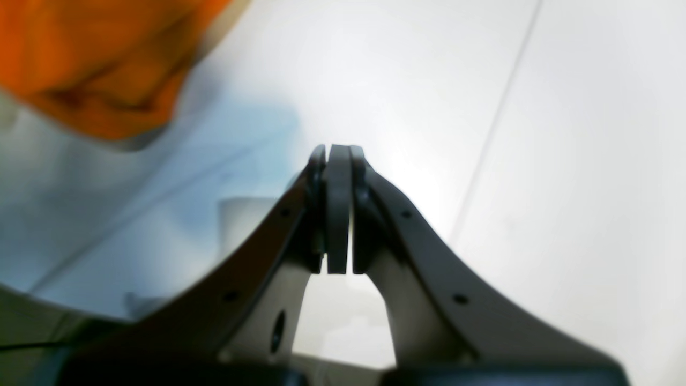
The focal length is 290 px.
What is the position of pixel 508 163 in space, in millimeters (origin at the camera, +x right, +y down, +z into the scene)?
(102, -19, 181)

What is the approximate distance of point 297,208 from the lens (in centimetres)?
8.4

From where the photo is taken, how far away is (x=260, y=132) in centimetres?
16.1

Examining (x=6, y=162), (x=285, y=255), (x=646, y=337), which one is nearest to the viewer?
(x=285, y=255)

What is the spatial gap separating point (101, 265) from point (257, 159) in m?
0.11

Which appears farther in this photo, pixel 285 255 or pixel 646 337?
pixel 646 337

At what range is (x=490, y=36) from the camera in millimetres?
164

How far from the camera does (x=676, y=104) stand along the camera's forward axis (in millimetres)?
188

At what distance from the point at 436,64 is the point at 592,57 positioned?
99mm

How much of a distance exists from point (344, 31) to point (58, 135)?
0.523ft

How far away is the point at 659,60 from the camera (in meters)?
0.18

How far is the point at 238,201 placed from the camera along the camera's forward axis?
168mm

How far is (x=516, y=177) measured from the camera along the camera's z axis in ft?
0.60

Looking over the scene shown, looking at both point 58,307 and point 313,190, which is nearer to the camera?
point 313,190

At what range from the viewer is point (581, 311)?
213mm

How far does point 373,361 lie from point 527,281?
0.12 metres

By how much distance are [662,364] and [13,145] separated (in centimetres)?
47.1

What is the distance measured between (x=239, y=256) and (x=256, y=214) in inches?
4.19

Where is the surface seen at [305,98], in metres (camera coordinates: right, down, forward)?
(-0.021, -0.051, 0.160)

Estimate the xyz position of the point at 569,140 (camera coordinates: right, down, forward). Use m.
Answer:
(0.142, -0.033, 0.183)

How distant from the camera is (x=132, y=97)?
0.14 metres

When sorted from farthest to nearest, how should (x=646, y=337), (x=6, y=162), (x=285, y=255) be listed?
(x=646, y=337), (x=6, y=162), (x=285, y=255)

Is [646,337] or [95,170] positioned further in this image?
[646,337]
